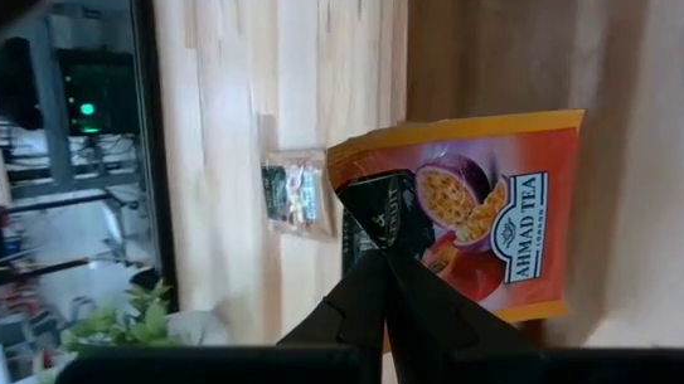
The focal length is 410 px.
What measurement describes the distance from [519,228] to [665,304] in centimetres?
9.1

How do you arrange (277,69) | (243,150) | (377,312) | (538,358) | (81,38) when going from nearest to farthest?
(538,358) → (377,312) → (277,69) → (243,150) → (81,38)

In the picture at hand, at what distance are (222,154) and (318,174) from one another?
0.143 meters

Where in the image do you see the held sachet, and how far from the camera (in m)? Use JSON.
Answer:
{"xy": [473, 213], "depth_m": 0.106}

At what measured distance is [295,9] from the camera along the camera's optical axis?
27.8 cm

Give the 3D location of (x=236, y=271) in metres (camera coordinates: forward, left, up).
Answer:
(0.408, 0.106, -0.079)

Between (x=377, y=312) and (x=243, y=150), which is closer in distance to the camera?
(x=377, y=312)

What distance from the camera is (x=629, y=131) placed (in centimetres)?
15.0

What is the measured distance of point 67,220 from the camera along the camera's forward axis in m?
2.504

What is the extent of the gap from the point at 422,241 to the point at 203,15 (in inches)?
13.65

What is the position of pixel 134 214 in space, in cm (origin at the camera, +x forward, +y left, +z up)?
(240.7, 122.2, -13.4)

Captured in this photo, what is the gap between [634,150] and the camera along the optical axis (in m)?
0.150

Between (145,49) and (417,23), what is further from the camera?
(145,49)

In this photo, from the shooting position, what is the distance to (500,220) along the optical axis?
10.8 cm

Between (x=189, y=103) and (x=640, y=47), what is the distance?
38.4 cm

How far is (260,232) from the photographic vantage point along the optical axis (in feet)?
1.184

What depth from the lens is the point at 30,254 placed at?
8.104 ft

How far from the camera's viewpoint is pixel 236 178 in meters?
0.375
